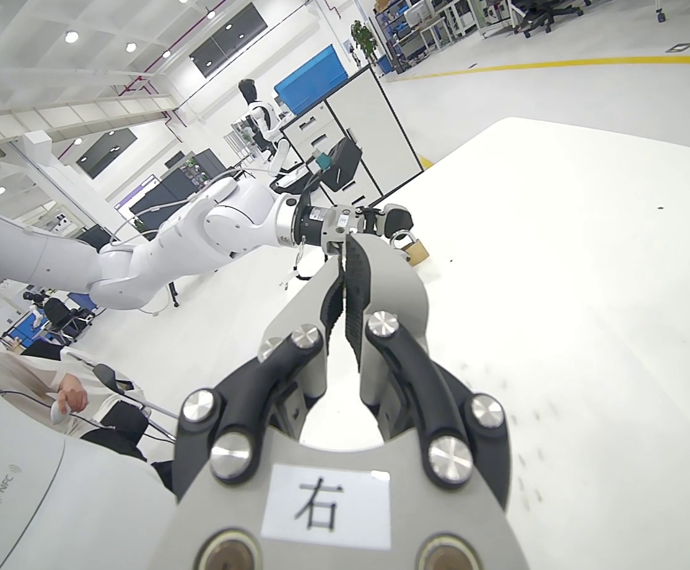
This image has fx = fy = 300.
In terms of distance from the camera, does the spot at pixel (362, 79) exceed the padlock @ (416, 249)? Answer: Yes
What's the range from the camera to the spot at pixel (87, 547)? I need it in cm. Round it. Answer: That's 29 cm.
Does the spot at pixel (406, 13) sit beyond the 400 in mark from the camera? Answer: No
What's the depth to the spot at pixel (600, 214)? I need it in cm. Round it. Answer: I'd estimate 32 cm.
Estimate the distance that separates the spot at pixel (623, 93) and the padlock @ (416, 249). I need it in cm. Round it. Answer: About 220 cm apart.
